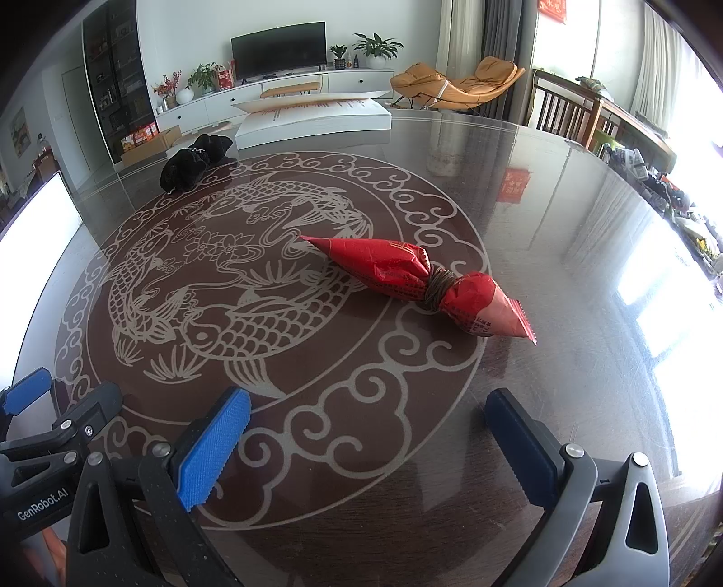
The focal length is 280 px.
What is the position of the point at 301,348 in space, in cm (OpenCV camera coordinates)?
(-3.1, 1.9, 13.2)

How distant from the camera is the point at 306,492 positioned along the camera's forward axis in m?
0.092

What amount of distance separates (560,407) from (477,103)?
7.082 ft

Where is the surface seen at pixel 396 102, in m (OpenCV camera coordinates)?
(0.269, -1.816, 1.938)

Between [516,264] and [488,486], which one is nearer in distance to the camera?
[488,486]

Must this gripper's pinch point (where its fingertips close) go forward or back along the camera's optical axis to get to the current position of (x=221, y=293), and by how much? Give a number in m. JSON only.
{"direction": "forward", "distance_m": 0.023}

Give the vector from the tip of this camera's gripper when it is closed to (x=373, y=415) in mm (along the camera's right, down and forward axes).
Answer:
(2, 8, -16)

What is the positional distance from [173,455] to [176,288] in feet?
0.427

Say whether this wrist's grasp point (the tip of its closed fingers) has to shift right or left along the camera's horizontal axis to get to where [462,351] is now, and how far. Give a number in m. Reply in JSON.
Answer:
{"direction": "right", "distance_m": 0.046}

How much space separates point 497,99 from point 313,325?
267.3cm

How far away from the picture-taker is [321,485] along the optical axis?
95mm

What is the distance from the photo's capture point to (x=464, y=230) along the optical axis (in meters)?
0.186

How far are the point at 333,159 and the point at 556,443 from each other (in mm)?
289

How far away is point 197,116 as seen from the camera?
187.8cm

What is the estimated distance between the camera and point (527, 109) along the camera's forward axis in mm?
1563

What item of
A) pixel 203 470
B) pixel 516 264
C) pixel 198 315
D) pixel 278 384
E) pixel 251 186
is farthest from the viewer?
pixel 251 186

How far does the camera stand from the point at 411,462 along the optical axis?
0.330 ft

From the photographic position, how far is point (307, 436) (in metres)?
0.107

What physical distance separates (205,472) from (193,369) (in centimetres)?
7.1

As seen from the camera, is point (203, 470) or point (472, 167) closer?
point (203, 470)

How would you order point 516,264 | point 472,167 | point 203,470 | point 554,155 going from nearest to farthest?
1. point 203,470
2. point 516,264
3. point 472,167
4. point 554,155

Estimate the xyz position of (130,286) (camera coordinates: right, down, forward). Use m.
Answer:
(-0.182, -0.018, 0.158)

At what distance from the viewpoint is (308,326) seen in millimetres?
139

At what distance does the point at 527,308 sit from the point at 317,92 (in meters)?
2.767

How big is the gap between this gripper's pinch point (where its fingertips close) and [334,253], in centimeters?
6.6

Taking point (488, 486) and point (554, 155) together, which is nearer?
point (488, 486)

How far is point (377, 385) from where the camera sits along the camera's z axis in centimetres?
12.1
